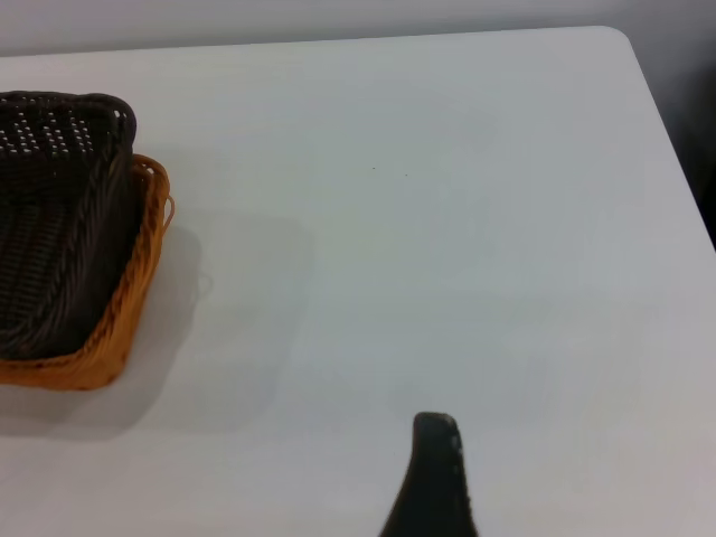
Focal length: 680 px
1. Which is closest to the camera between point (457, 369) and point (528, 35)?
Point (457, 369).
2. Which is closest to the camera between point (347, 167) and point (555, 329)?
Point (555, 329).
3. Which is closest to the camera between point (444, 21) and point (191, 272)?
Point (191, 272).
